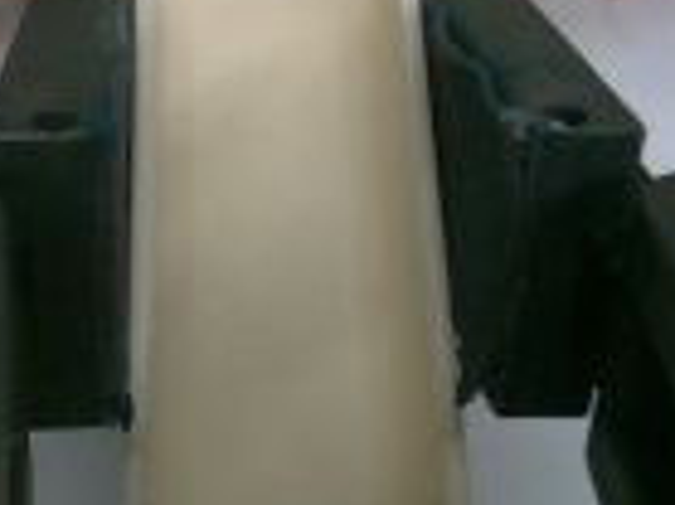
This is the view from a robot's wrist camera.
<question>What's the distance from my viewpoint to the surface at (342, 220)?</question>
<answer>It's roughly 0.103 m from the lens.</answer>
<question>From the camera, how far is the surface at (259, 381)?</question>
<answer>I'd say 0.099 m.</answer>
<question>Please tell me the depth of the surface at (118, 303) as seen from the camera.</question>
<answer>It's roughly 0.080 m from the lens.</answer>
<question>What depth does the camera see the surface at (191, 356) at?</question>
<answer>I'd estimate 0.099 m.</answer>
